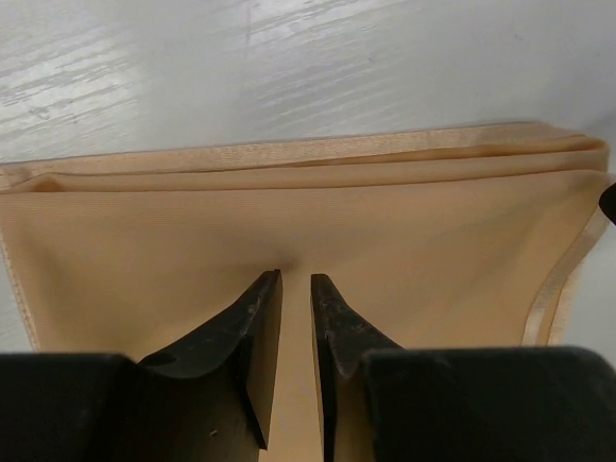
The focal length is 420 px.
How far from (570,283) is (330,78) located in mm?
170

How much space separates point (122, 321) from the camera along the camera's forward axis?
6.26 inches

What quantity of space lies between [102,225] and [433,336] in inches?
6.15

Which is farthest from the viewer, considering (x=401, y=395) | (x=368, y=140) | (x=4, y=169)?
(x=368, y=140)

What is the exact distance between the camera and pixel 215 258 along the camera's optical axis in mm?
158

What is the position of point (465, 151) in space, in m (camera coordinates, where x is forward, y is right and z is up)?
(0.173, 0.066, 0.033)

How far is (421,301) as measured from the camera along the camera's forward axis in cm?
19.2

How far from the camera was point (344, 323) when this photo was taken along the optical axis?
0.094 m

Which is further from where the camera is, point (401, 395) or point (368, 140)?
point (368, 140)

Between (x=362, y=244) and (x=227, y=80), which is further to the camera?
(x=362, y=244)

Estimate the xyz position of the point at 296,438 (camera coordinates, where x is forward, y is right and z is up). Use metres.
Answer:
(0.205, -0.006, -0.103)

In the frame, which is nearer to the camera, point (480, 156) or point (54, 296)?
point (54, 296)

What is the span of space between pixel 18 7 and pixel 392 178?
131mm

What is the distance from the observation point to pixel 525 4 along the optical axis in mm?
157

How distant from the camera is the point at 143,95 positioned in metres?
0.132

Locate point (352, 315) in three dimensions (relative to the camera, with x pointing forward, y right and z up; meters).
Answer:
(0.099, 0.011, -0.020)

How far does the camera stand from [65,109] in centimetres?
12.8

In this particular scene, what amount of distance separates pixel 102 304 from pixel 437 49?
0.156 m

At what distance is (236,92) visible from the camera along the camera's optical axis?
0.140 metres

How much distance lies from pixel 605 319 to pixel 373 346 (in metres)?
0.233

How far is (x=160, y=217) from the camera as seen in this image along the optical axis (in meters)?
0.145

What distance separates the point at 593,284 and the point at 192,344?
23.2cm

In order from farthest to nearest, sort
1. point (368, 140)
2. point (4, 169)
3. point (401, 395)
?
point (368, 140), point (4, 169), point (401, 395)
